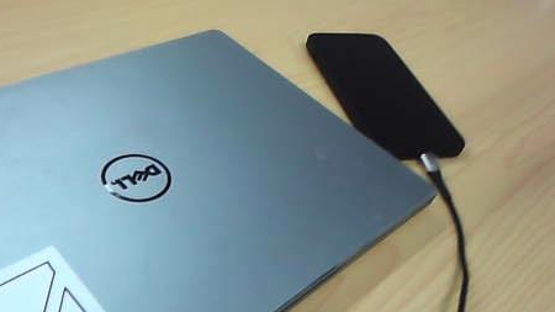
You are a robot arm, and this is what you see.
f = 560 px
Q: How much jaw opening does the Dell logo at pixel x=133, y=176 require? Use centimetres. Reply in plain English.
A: Measured across, the Dell logo at pixel x=133, y=176 comes to 3.9 centimeters.
